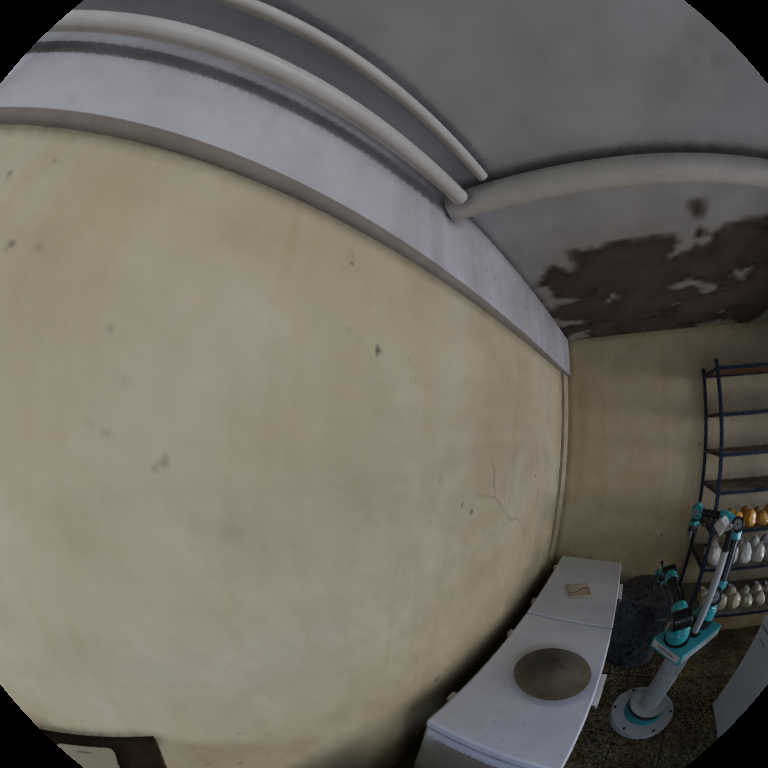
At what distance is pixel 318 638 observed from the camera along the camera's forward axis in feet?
1.760

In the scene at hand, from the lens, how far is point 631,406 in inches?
80.30

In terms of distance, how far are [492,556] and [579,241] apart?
160.7 cm

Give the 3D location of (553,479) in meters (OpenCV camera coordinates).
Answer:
(1.441, 0.812, 2.122)

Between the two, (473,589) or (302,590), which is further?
(473,589)

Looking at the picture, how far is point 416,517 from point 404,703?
0.996 metres

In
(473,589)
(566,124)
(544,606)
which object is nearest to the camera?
(566,124)

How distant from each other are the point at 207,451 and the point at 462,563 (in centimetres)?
104.7

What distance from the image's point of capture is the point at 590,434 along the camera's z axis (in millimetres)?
2308

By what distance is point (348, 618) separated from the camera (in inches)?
23.97

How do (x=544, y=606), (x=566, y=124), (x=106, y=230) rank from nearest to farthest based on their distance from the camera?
(x=106, y=230) → (x=566, y=124) → (x=544, y=606)

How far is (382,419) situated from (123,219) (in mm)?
736

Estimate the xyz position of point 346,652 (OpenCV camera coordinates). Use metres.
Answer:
(-0.107, 0.766, 0.586)

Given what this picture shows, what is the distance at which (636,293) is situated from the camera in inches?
55.01

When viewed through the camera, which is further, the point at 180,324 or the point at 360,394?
the point at 360,394

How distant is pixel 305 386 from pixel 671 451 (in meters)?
3.004

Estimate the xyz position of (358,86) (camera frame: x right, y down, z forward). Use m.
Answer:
(-0.070, -0.816, 0.507)

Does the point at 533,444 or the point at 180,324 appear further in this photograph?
the point at 533,444

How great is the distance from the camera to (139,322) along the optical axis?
361 mm

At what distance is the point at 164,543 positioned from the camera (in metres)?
0.355

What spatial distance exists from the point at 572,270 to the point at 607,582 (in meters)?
2.315

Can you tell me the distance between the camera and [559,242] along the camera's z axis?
3.724 feet

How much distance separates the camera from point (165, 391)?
39.4 centimetres
